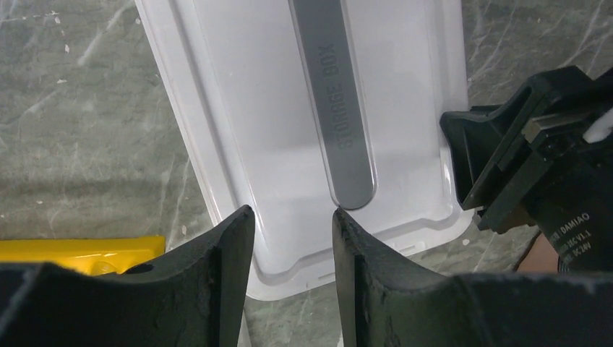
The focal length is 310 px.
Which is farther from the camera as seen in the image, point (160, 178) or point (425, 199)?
point (425, 199)

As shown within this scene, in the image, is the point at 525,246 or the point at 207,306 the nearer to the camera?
the point at 207,306

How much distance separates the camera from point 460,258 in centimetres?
30.0

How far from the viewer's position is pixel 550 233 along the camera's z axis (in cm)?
14.8

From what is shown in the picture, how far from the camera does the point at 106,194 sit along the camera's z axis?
0.219 metres

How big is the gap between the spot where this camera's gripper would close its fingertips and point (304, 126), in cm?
10.2

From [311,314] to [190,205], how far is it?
14.6 centimetres

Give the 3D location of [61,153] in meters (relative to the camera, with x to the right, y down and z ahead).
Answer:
(-0.163, -0.015, 0.206)

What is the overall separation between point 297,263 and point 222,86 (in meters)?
0.153

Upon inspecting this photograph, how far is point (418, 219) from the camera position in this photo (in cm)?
27.8

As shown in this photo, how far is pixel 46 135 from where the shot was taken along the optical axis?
202mm

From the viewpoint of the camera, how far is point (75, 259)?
0.210 meters

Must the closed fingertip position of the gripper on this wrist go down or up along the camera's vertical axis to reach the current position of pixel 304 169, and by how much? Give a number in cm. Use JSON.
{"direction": "up", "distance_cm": 2.2}

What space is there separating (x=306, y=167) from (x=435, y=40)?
139 millimetres

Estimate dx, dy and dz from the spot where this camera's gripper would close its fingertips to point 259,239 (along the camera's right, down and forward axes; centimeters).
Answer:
(-3.1, 3.4, 10.1)

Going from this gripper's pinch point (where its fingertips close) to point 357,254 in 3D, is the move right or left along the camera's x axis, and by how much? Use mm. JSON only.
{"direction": "right", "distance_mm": 21}

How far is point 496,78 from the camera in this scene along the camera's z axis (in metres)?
0.258

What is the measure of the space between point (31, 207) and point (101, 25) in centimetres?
13.1

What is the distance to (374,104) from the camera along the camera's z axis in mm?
242

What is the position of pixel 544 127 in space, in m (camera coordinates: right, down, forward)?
(0.097, -0.019, 0.125)

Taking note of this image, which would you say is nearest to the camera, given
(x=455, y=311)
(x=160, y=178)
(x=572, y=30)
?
(x=455, y=311)

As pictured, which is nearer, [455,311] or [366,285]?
[455,311]

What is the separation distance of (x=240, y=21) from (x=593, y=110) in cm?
19.6

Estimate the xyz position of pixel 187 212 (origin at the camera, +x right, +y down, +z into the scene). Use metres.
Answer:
(-0.089, 0.028, 0.234)

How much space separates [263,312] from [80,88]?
0.716 feet

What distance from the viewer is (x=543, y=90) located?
0.420 ft

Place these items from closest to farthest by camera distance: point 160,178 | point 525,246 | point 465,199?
point 465,199 < point 160,178 < point 525,246
